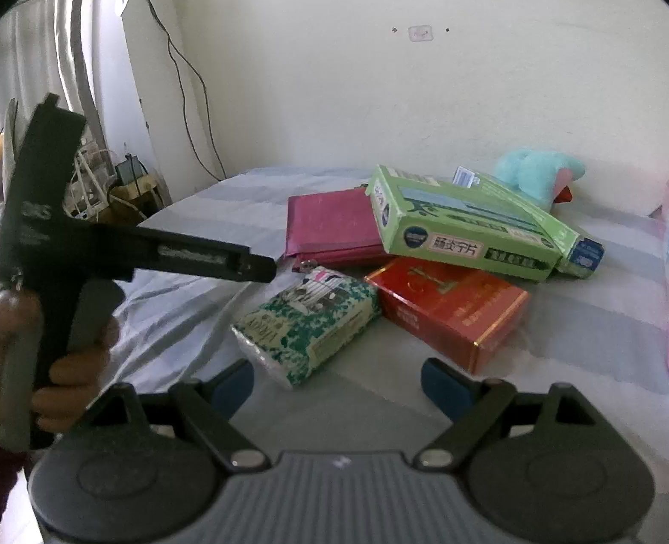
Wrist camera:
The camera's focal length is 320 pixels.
Query: quick q: the wall seen at x=193, y=116 farther from cam than the red box seen at x=449, y=308? Yes or no?
Result: Yes.
Query: camera to the teal plush toy seen at x=539, y=175 distance pls
Give it in inches. Tell me briefly.
Result: The teal plush toy seen at x=539, y=175 sits about 10.2 in away.
Query: Is it the magenta pouch seen at x=330, y=227 or the green box seen at x=458, y=227 that's closer to the camera? Tell me briefly.
Result: The green box is closer.
Query: Need depth of the green-white tissue pack seen at x=308, y=325 from the camera. Give it in inches. Tell me briefly.
Result: 6.6 in from the camera.
Query: Find the distance between the green box seen at x=458, y=227 and the red box seen at x=449, y=308. Give it in inches. Tell me briefly.
Result: Around 1.8 in.
Query: Is distance camera to point x=115, y=131 smaller than 13 in? Yes or no?
Result: No.
Query: Which one is closer up, point x=198, y=110 or point x=372, y=126? Tell me briefly.
Result: That would be point x=372, y=126.
Query: Along the optical axis, what's the offset from point x=486, y=205 to point x=363, y=139? Give it in inches. Tell me briefly.
Result: It's 11.3 in deeper.
